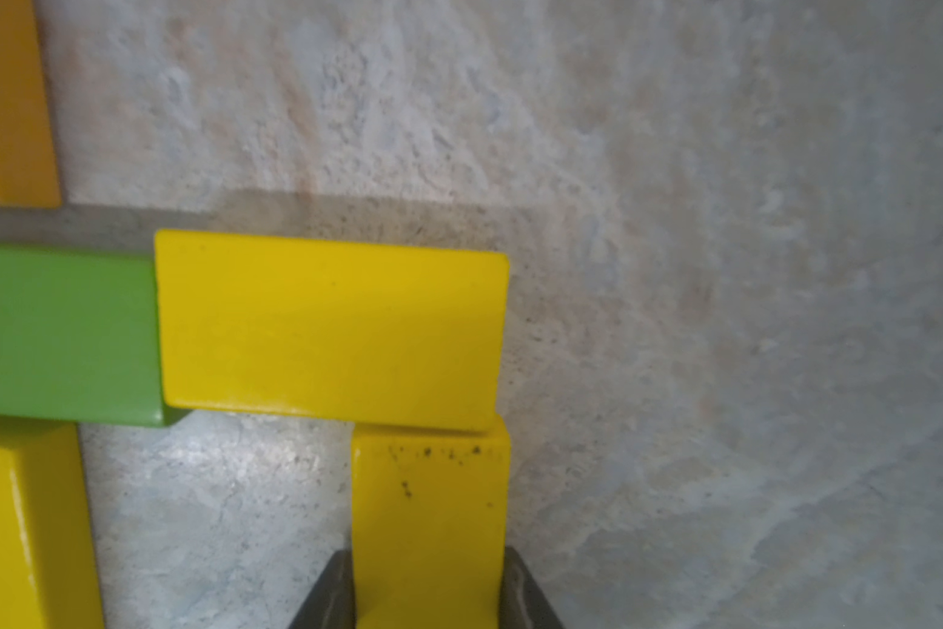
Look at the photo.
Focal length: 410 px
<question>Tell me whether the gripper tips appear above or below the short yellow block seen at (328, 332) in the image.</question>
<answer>below</answer>
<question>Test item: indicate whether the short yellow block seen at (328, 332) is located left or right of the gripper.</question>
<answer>left</answer>
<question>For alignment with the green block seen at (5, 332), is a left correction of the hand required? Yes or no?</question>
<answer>yes</answer>
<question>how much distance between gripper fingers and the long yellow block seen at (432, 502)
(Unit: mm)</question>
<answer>27</answer>
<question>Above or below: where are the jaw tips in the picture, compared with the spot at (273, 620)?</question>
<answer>above</answer>
